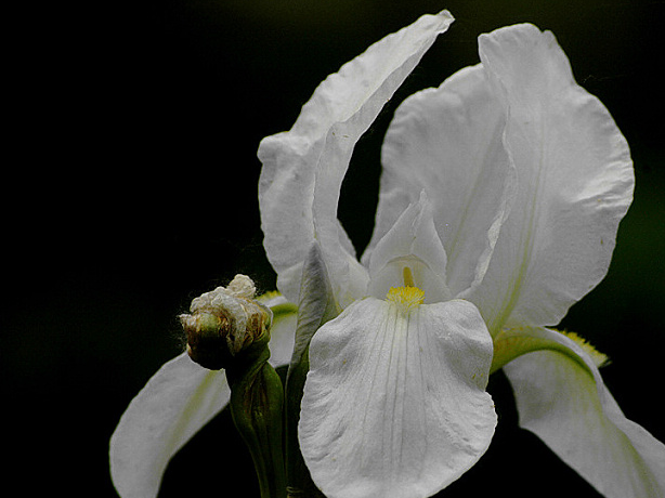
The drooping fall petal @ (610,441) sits 30 cm from the camera.
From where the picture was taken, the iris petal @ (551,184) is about 29 cm away.
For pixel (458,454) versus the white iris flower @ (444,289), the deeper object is the white iris flower @ (444,289).
